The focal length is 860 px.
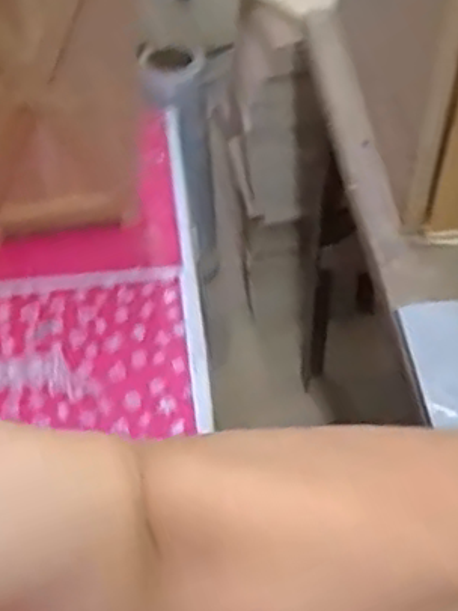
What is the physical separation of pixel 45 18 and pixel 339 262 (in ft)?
1.824

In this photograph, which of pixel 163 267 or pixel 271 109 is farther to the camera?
pixel 271 109

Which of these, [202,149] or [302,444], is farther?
[202,149]

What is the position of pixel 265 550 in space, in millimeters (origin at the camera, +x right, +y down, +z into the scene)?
(12, 84, 310)

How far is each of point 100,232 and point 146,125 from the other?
25.7 centimetres

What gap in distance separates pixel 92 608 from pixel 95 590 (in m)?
0.010

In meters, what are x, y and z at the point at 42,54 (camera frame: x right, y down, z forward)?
(-0.196, -0.263, 0.875)

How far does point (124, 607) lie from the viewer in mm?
318

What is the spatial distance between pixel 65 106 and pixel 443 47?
0.481m

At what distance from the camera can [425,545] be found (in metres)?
0.290

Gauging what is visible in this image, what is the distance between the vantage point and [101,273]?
104.4cm

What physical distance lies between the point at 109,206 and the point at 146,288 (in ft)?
0.482

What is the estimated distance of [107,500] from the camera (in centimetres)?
30.5

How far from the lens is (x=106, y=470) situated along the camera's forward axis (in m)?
0.310

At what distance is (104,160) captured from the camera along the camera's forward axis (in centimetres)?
104.3

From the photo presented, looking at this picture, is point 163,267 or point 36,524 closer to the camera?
point 36,524

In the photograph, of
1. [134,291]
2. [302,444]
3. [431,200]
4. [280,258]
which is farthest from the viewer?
[280,258]

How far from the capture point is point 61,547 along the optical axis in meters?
0.291

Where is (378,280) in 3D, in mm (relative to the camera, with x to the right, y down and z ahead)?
(124, -21, 727)

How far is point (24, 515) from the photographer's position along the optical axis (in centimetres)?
28.6

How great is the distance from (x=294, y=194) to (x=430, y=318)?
0.586m

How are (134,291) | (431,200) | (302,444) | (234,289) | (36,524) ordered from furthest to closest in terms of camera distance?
(234,289) > (134,291) > (431,200) > (302,444) > (36,524)

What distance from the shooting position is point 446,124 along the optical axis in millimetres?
636
